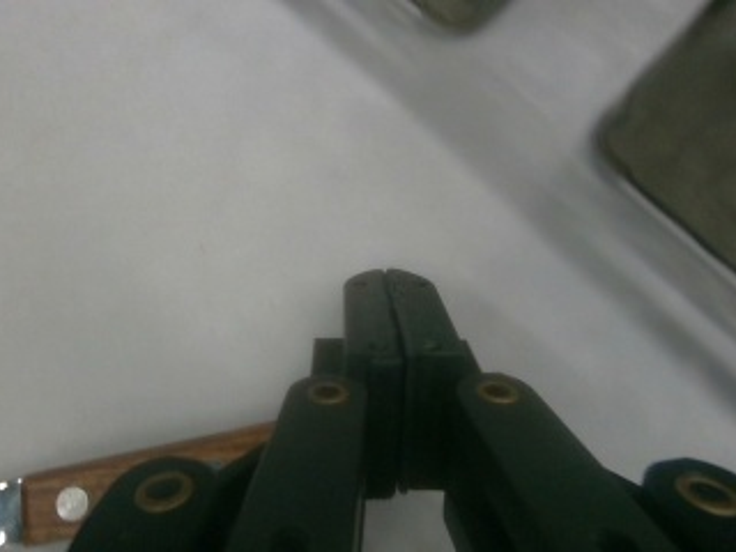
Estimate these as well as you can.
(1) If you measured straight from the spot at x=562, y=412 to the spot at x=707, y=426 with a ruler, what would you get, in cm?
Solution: about 3.2 cm
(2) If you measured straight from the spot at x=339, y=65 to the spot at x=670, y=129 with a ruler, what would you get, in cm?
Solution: about 7.8 cm
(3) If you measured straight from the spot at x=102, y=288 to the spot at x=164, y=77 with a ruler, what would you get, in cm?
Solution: about 5.7 cm
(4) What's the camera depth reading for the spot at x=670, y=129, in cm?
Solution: about 10.8 cm
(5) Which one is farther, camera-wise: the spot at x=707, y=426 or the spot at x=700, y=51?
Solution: the spot at x=707, y=426
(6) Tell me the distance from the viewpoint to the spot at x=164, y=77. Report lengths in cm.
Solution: about 12.6 cm
